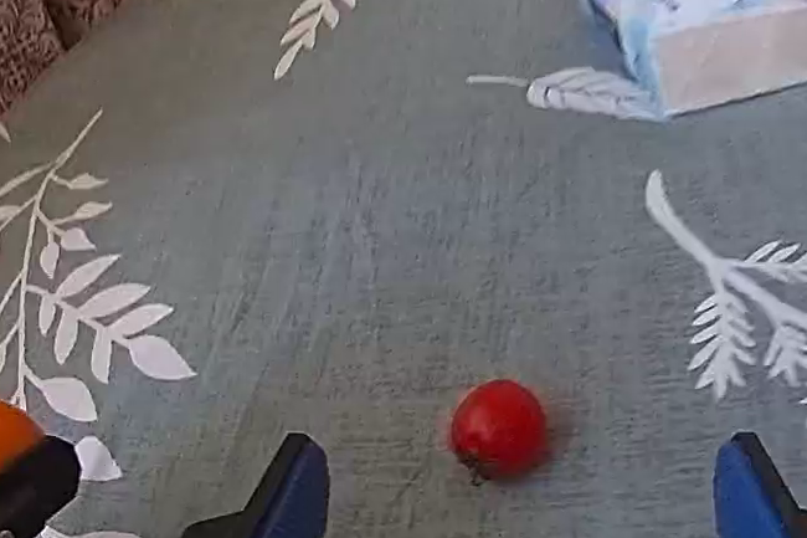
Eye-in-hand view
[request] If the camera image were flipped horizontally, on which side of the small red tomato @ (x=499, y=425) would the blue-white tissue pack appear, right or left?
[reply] left
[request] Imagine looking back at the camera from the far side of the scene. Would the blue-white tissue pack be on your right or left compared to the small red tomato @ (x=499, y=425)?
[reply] left
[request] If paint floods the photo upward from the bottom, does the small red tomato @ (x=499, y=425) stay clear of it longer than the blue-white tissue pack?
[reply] no
